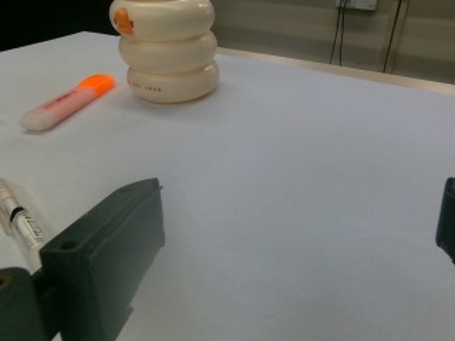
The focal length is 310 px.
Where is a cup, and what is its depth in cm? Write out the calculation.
Pixel: (164, 47)
Edges: (120, 51), (215, 51)
Apparent size = 215 - 120 = 95 px
Real size ≈ 9.4 cm
Depth = focal length · real size / apparent size = 310 · 9.4 / 95 = 30.7 cm
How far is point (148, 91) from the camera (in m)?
0.319
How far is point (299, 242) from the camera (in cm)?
18.4
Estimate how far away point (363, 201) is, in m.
0.213
